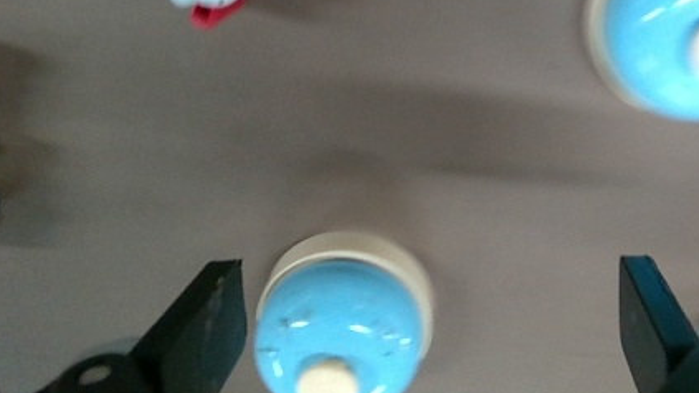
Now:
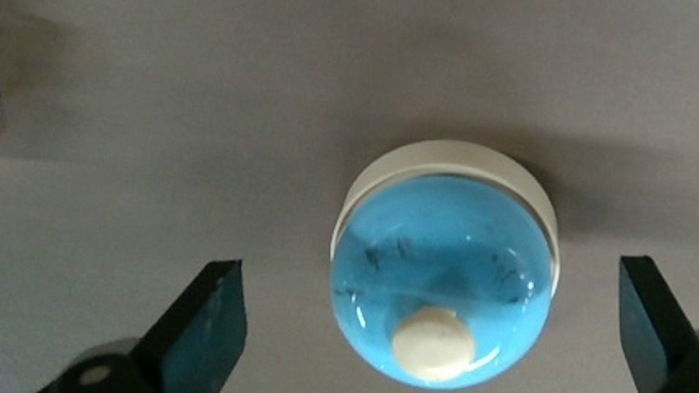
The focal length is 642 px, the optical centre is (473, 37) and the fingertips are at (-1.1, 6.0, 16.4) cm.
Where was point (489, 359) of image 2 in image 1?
out of view
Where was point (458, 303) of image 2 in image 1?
[347, 356]
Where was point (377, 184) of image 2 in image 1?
[292, 267]
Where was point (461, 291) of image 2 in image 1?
[349, 347]
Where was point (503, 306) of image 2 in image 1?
[380, 358]
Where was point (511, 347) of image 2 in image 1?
[387, 390]
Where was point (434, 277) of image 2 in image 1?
[329, 337]
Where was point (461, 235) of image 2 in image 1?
[351, 305]
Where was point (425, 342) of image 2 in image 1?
[321, 386]
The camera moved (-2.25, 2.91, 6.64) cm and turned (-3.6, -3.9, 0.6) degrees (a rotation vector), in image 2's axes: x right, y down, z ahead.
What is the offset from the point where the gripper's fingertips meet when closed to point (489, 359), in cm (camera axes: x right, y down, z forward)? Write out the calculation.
Match in image 1: out of view, so can't triangulate
Depth by eye ≈ 15.4 cm
Right of the camera = (x - centre x) * depth / focal length = (489 - 473) * 15.4 / 642 = 0.4 cm
Down from the camera = (y - centre y) * depth / focal length = (359 - 37) * 15.4 / 642 = 7.7 cm
From the fingertips = (right, down, depth) - fingertips = (0.4, 7.7, 15.4) - (-1.1, 6.0, 16.4) = (1.5, 1.7, -1.0) cm
Is that point where the fingertips would close? maybe
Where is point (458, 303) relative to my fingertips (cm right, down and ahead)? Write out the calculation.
Match in image 1: (347, 356)
Lens distortion: small
Corrected for the turn = (347, 356) rotated by (3.6, 3.9, -0.6) degrees = (398, 305)
Disparity in x = 398 - 458 = -60 px
Pixels from centre = 398 - 473 = -75 px
Depth = (focal length * move right - pixels from centre * move ahead) / disparity = (642 * (-2.25) - (-75) * 6.64) / (-60) = (-1444.5 - (-498)) / (-60) = -946.5 / (-60) = 15.8 cm
Right of the camera = (x - centre x) * depth / focal length = (458 - 473) * 15.8 / 642 = -0.4 cm
Down from the camera = (y - centre y) * depth / focal length = (303 - 37) * 15.8 / 642 = 6.5 cm
From the fingertips = (right, down, depth) - fingertips = (-0.4, 6.5, 15.8) - (-1.1, 6.0, 16.4) = (0.7, 0.5, -0.6) cm
Is that point where the fingertips would close? yes
